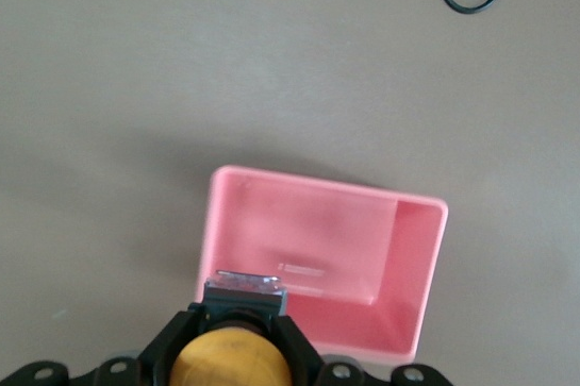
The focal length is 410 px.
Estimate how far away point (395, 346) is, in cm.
27.7
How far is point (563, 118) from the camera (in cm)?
31.0
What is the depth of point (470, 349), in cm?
33.9
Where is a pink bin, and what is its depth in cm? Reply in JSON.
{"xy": [352, 250], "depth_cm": 32.7}
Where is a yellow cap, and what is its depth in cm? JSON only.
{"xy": [230, 378], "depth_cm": 12.4}
